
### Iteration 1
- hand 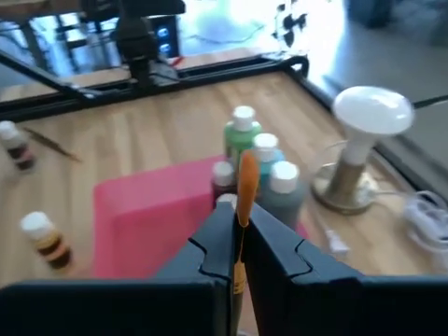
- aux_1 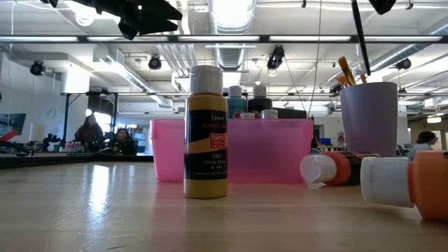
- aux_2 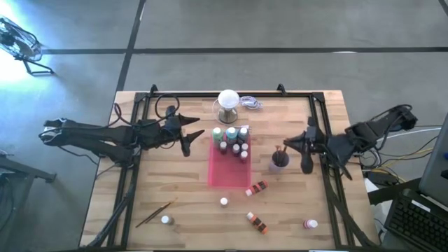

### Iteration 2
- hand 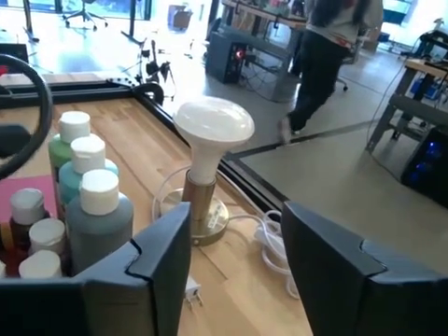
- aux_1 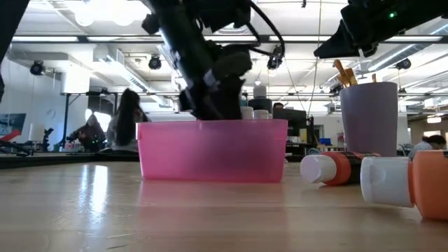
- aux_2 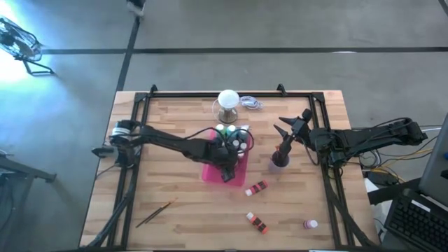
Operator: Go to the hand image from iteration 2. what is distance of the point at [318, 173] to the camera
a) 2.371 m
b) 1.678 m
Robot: a
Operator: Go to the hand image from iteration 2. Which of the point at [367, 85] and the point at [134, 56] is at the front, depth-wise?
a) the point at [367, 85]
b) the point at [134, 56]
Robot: b
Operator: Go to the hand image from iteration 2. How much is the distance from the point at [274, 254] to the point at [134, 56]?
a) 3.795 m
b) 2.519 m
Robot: a
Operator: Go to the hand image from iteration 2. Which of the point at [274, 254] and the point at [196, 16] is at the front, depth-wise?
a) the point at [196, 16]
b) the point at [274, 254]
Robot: b
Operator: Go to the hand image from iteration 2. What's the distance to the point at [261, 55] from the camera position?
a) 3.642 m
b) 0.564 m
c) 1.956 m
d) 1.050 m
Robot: a
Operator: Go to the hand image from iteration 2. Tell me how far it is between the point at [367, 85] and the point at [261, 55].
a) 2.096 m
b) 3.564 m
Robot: a
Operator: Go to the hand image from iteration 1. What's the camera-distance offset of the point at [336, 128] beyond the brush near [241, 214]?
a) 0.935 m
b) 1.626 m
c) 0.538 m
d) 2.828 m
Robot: c
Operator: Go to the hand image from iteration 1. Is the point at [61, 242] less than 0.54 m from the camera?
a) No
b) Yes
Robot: b
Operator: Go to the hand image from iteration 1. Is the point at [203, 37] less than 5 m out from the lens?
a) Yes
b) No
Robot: a
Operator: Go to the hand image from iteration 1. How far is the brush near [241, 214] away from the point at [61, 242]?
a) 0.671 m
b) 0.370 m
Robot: b
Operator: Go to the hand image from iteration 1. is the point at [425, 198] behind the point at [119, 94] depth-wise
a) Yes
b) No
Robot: b
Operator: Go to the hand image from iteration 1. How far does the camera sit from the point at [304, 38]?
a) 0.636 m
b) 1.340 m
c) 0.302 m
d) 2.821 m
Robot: d
